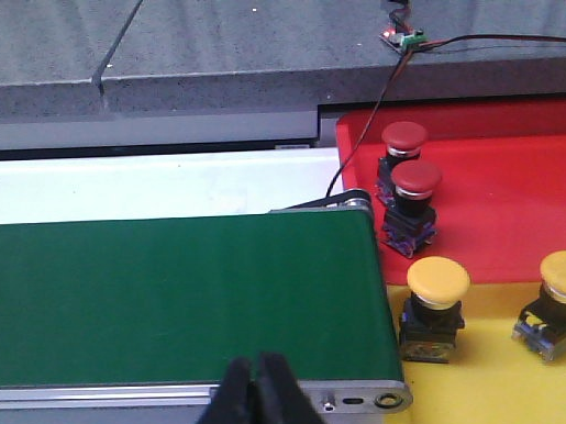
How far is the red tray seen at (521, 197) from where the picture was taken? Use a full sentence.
In this image, the depth of the red tray seen at (521, 197) is roughly 50.1 centimeters.
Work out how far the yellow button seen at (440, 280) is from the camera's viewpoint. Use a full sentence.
Looking through the camera, the yellow button seen at (440, 280) is about 33.8 centimeters away.
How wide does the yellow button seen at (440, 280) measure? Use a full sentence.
From the image, the width of the yellow button seen at (440, 280) is estimated at 3.7 centimeters.
